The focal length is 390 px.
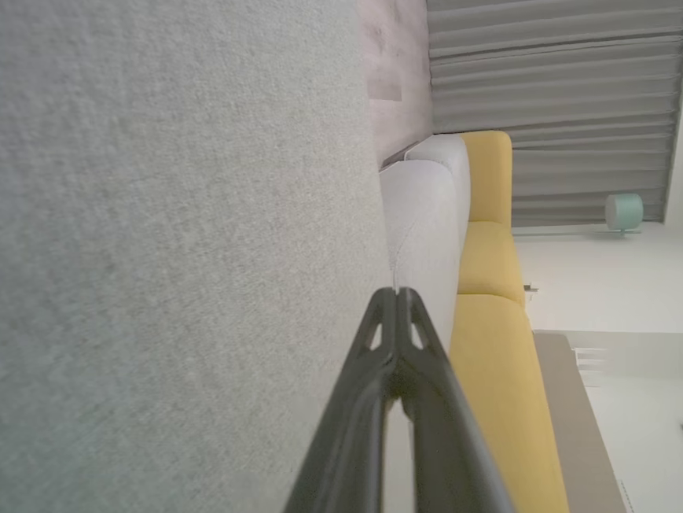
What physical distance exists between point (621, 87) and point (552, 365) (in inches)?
104.58

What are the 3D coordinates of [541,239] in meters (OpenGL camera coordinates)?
(1.737, 0.148, -3.169)

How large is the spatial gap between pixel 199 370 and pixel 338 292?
12.5 cm

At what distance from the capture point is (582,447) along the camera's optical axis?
46.39 inches

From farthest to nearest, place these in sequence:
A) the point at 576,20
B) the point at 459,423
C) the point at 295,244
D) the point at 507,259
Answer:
the point at 576,20, the point at 507,259, the point at 295,244, the point at 459,423

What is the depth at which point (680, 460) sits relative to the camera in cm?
130.7

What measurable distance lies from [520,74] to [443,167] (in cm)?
228.0

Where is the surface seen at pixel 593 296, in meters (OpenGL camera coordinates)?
(1.519, -0.239, -2.133)

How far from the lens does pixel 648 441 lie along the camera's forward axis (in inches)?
56.23

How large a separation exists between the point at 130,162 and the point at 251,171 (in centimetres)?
5.9

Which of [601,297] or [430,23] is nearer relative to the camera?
[601,297]

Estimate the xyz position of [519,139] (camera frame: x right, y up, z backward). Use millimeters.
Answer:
(1575, 1036, -3263)

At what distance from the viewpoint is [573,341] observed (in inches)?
72.86

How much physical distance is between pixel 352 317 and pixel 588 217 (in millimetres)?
3776

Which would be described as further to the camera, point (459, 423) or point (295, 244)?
point (295, 244)

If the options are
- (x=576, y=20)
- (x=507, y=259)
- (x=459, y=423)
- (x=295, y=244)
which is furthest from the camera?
(x=576, y=20)

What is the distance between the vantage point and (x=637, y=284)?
2.187 metres

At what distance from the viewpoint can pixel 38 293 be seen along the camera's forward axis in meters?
0.107

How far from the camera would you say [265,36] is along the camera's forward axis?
19.8 cm

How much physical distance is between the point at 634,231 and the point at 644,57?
55.74 inches

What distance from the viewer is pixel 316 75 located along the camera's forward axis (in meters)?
0.251

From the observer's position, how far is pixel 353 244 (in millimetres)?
296

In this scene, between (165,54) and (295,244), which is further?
(295,244)
